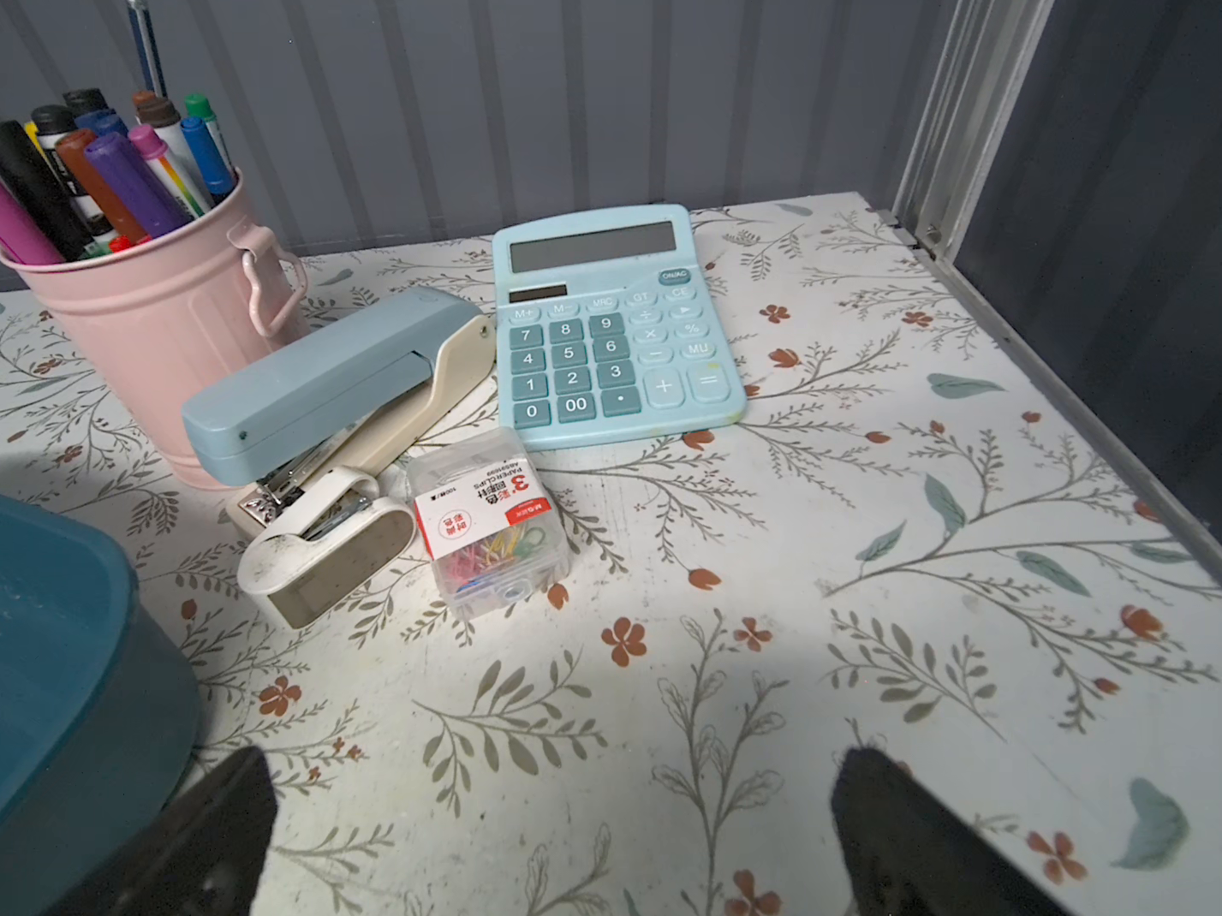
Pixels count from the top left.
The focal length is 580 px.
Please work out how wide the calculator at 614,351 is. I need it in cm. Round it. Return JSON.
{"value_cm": 12}
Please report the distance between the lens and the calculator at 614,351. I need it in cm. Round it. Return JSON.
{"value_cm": 29}
